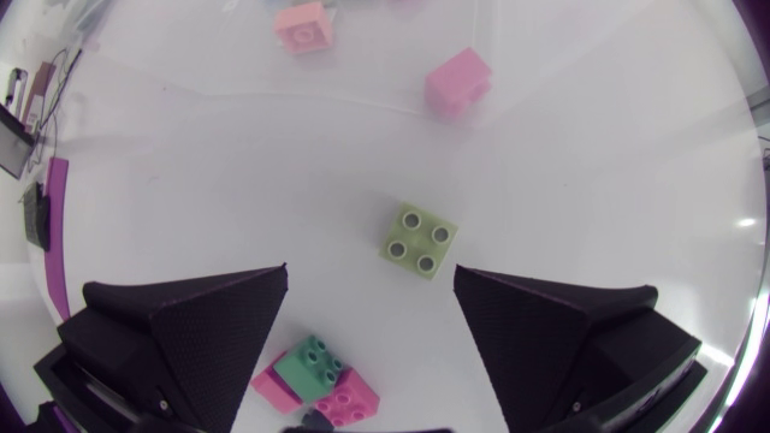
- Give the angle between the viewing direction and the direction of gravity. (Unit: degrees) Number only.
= 6
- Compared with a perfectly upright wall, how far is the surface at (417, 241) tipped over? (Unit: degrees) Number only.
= 85
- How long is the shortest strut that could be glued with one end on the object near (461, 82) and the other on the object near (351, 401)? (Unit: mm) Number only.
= 159
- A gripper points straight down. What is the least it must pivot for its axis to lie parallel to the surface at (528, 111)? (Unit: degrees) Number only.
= 90
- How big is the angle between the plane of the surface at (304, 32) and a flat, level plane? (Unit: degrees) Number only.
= 88
